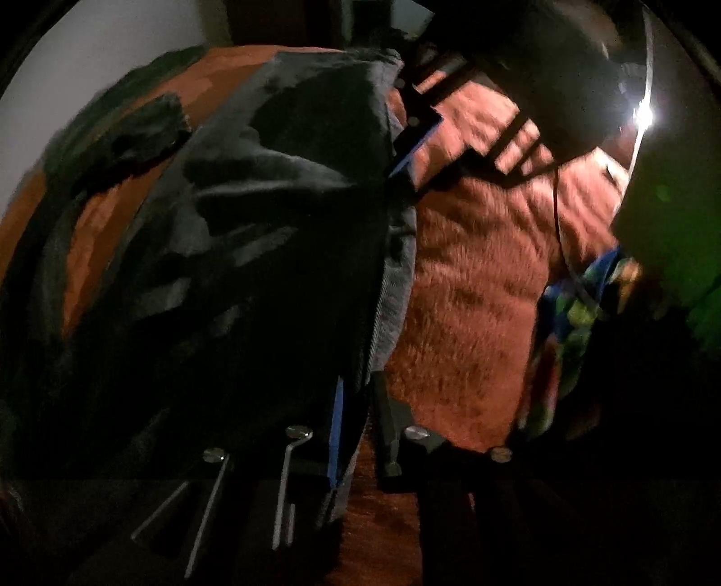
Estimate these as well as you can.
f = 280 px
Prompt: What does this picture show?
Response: A dimly lit view from a gripper camera shows dark clothing lying on a fuzzy orange blanket, with black gripper parts in the foreground and at the upper right.

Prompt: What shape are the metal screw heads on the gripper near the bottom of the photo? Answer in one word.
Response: Round

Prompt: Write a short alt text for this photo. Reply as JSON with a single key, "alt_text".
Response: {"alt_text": "Dark clothes spread on an orange blanket in a dim room, seen past black gripper parts"}

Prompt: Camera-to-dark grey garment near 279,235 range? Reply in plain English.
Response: The dark grey garment near 279,235 has a depth from the camera of 14.8 cm.

